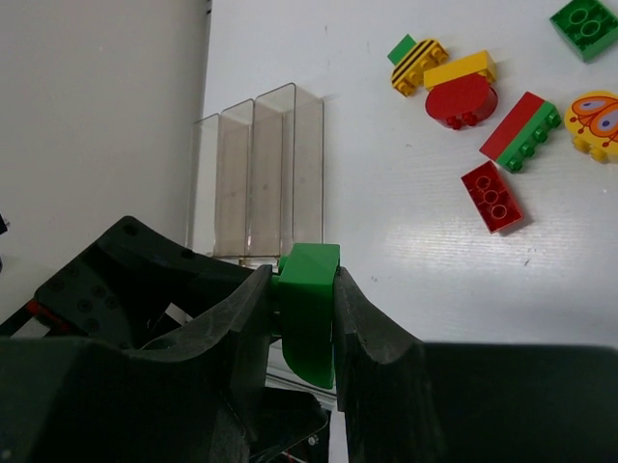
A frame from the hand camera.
### Tell me how far it is between the red brick at [492, 198] and the red-and-green brick at [521, 125]. [centimeters] Answer in JSON.
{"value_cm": 7}

### If you stretched a string from the point at [151, 164] straight to the point at [107, 159], how long would it be? [centimeters] Answer in JSON.
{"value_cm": 8}

### The red-and-green brick at [521, 125] — depth? [centimeters] Answer in JSON.
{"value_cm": 33}

### I want to know how far the point at [259, 107] is from the camera. [centimeters] Answer in JSON.
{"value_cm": 55}

### Identify whichever of the point at [151, 164] and the point at [485, 254] lies farther from the camera. Answer in JSON.
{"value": "point at [151, 164]"}

### Which is closer: the point at [182, 116], the red brick at [492, 198]? Answer in JSON.
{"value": "red brick at [492, 198]"}

### Is the point at [127, 41] less than 100 cm away from where the picture was taken? Answer in JSON.
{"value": true}

